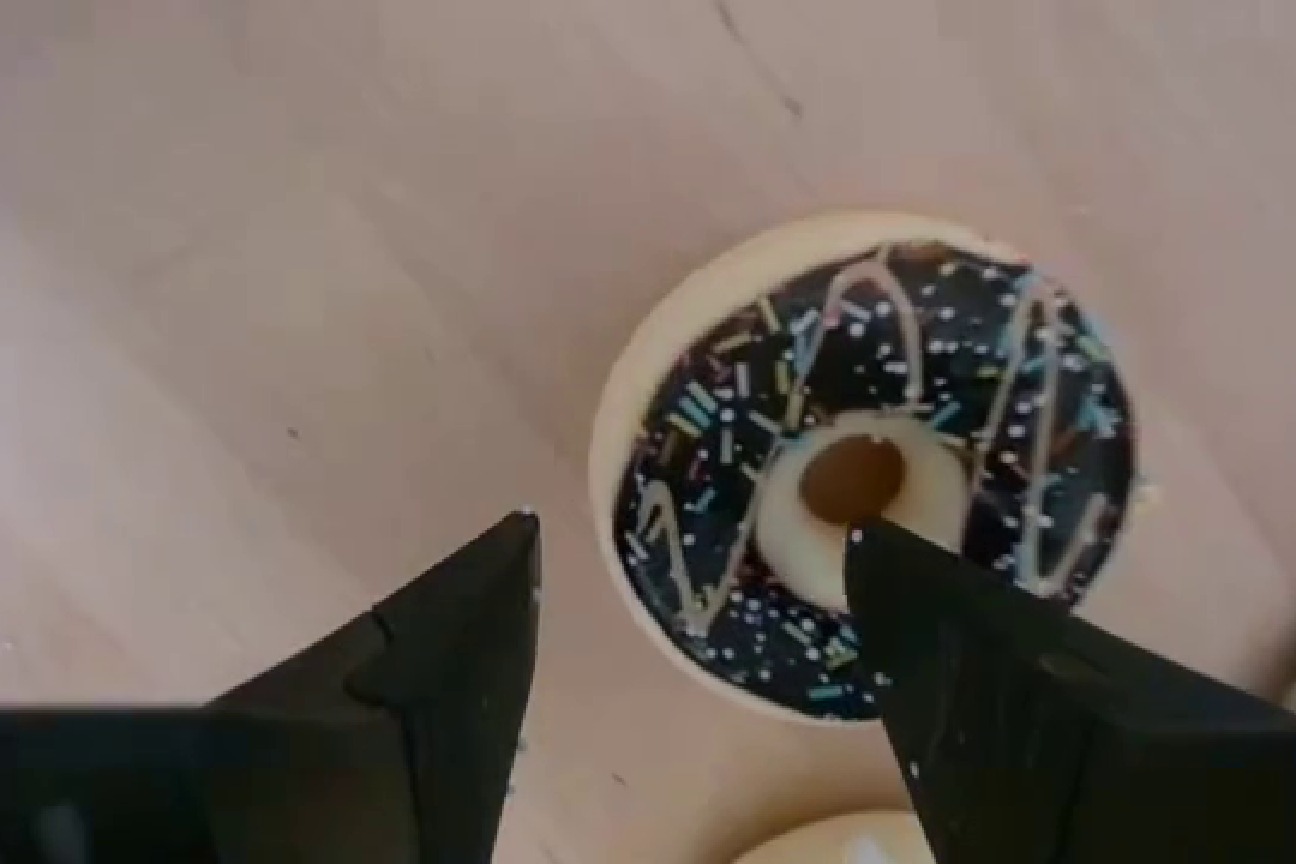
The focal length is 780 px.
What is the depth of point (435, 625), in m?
0.070
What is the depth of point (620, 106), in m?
0.125
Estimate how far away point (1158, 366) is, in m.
0.134
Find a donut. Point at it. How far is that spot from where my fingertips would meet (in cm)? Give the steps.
Where the fingertips would meet: pixel (707, 561), depth ≈ 10.9 cm
Donut: pixel (862, 375), depth ≈ 10.7 cm
Ahead = object depth - fingertip depth = 10.7 - 10.9 = -0.2 cm
Right of the fingertips ≈ 2.1 cm
Down from the fingertips ≈ -2.6 cm
Total distance = √(ahead² + right² + down²) = √((-0.2)² + 2.1² + (-2.6)²) = 3.3 cm
